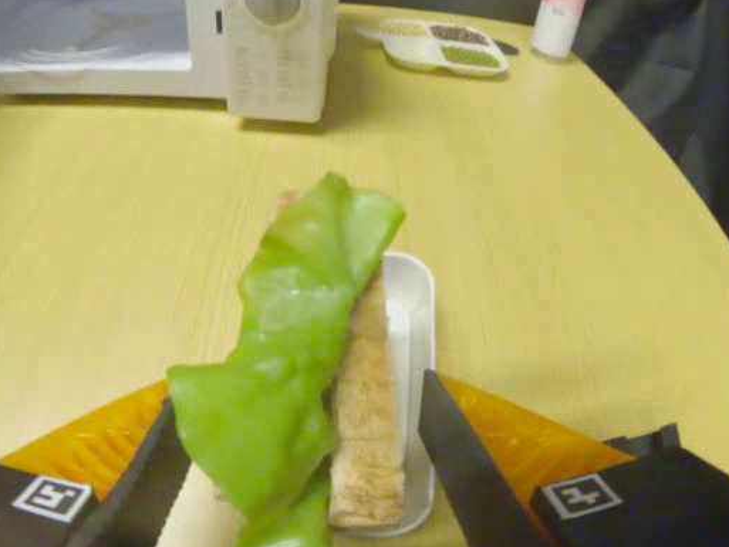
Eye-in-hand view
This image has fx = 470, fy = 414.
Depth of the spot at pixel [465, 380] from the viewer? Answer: about 260 millimetres
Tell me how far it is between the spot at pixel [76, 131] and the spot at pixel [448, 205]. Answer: about 343 millimetres
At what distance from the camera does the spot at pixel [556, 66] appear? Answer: about 570 millimetres
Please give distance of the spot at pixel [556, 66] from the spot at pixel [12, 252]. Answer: about 711 millimetres
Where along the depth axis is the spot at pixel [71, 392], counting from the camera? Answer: about 212 millimetres
